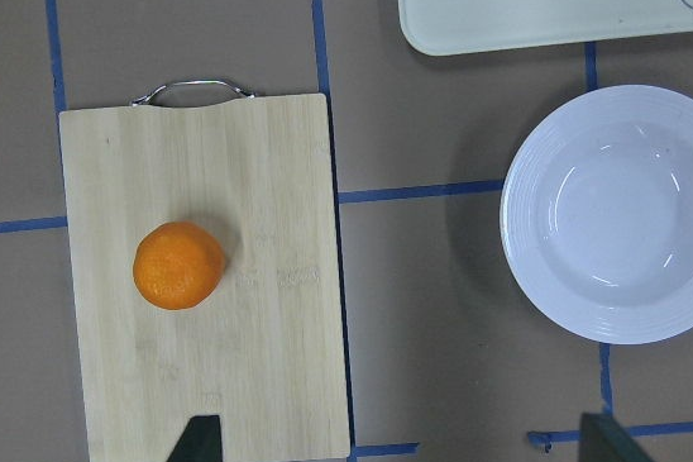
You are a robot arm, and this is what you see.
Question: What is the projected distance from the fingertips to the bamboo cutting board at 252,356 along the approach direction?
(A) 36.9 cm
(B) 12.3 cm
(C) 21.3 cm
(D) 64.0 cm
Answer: A

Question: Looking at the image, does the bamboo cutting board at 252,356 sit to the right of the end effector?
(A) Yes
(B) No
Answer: B

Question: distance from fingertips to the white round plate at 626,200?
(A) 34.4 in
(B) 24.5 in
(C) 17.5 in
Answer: C

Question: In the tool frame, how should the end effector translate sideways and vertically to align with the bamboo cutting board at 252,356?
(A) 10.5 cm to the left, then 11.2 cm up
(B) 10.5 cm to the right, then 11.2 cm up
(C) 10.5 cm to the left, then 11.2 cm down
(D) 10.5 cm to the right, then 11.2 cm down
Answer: C

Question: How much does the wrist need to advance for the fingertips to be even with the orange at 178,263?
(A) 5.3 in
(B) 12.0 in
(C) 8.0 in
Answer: B

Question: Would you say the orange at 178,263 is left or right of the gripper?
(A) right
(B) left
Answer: B

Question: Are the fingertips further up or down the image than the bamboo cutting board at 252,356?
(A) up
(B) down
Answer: B

